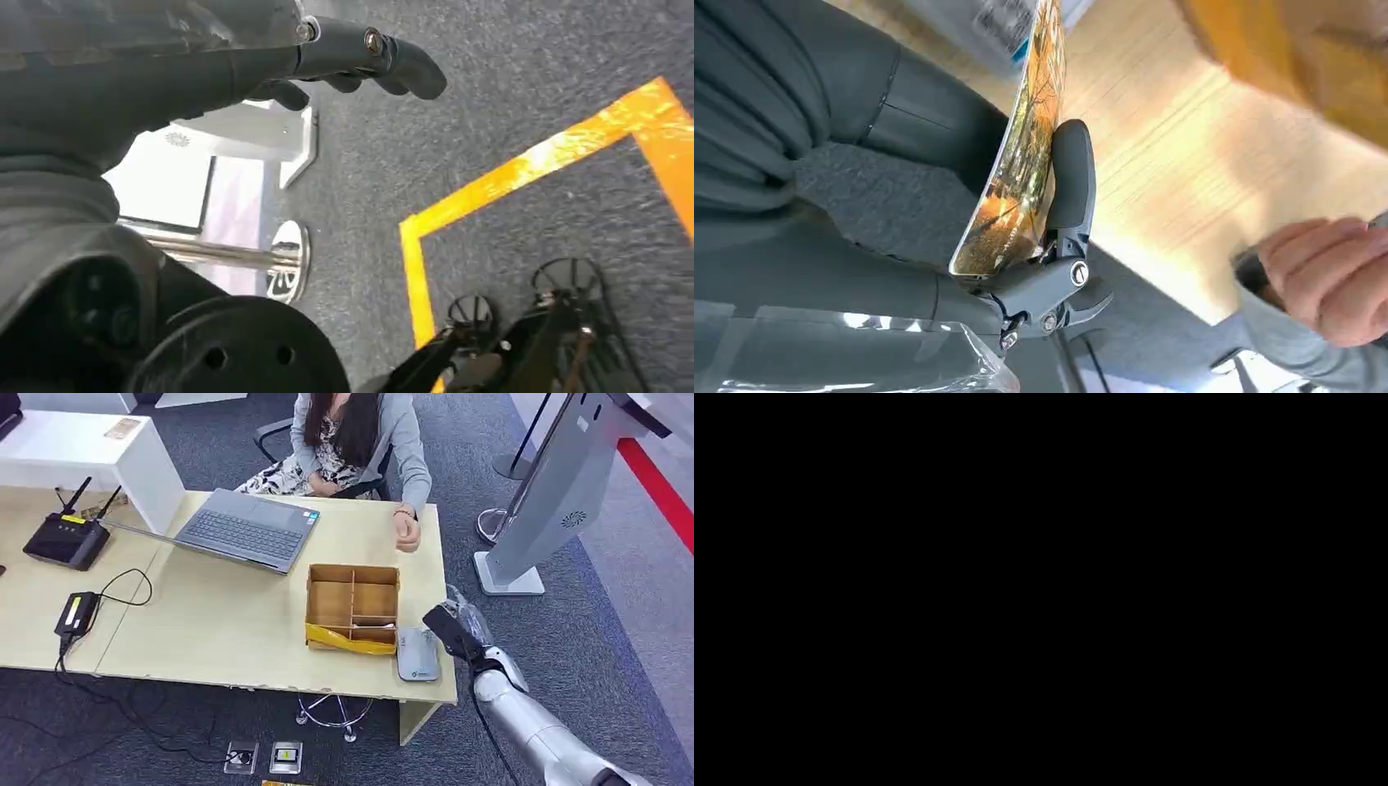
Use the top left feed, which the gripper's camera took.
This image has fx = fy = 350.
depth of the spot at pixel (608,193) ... 0.524 meters.
